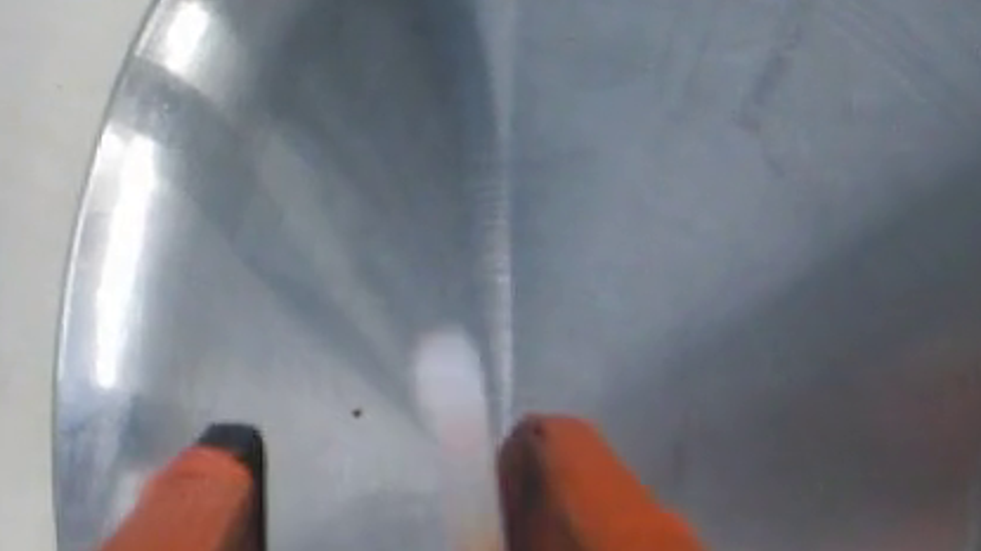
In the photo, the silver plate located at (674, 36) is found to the right of the gripper.
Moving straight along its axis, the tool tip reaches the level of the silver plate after 7 centimetres.
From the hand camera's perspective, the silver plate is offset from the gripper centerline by 3 centimetres up.
